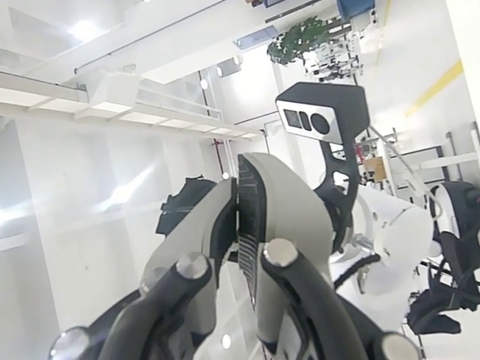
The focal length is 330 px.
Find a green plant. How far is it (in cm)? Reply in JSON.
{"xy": [306, 35], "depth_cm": 561.5}
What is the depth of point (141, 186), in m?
5.640
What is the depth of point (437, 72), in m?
2.935
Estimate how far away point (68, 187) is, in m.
4.560
